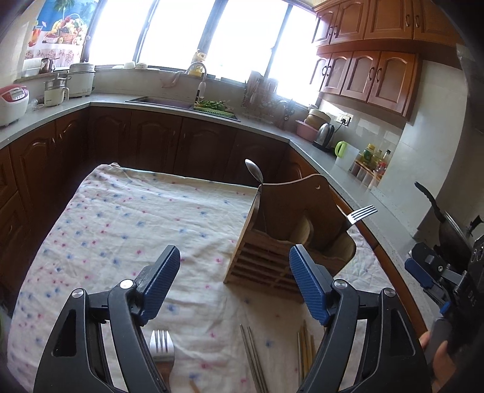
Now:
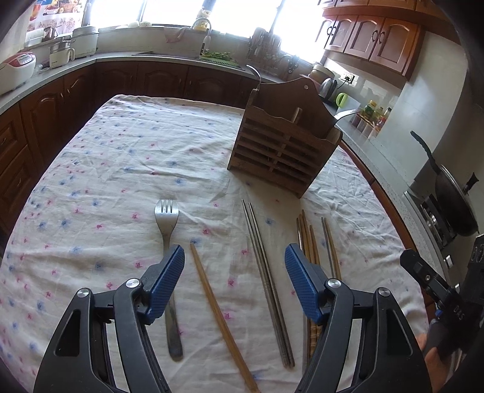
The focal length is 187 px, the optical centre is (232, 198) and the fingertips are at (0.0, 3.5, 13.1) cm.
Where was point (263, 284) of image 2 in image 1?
out of view
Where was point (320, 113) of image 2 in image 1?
[330, 217]
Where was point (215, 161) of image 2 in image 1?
[210, 274]
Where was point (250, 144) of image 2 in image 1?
[250, 266]
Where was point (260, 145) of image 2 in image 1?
[261, 266]
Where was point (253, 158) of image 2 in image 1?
[253, 277]
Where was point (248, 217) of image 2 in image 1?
[246, 344]
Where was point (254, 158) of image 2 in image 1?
[253, 277]
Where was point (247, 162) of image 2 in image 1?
[245, 279]
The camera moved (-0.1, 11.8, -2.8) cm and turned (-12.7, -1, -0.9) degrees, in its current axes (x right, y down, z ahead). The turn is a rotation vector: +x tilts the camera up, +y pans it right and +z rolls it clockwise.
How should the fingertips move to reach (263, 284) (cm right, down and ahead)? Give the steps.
Match in image 1: out of view, so can't triangulate
Depth by eye ~ 19.0 cm
Right of the camera ~ 3.4 cm
Down from the camera ~ 9.5 cm
Offset = (right, down, depth) - fingertips = (3.4, 9.5, 19.0) - (0.0, 3.5, 13.1) = (3.4, 6.0, 5.9) cm
Between the fingers? no
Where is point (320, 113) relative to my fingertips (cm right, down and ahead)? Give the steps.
Match in image 1: (330, 217)
Lens distortion: too large to triangulate
Depth by eye ~ 26.6 cm
Right of the camera ~ 14.7 cm
Down from the camera ~ -14.3 cm
Offset = (right, down, depth) - fingertips = (14.7, -14.3, 26.6) - (0.0, 3.5, 13.1) = (14.7, -17.8, 13.5) cm
Between the fingers? no
